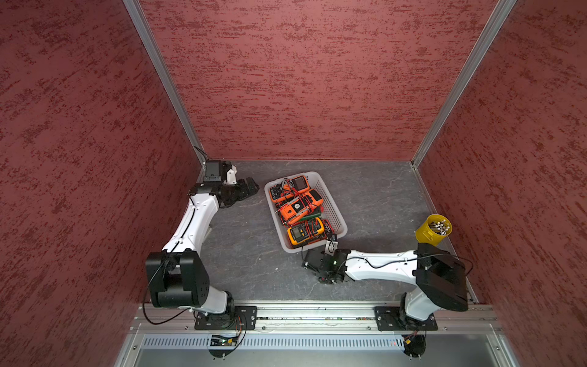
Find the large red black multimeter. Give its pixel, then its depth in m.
(321, 228), 0.874 m
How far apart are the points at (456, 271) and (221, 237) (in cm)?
82.1
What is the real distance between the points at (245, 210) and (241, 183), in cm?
30.2
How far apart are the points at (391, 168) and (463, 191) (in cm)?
36.2
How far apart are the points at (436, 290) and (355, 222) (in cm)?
57.4
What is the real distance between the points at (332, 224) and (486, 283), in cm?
58.6
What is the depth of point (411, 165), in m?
1.26
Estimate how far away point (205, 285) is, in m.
0.48
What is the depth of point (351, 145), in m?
1.19
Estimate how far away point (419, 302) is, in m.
0.56
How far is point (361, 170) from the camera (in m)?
1.21
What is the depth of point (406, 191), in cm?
111.7
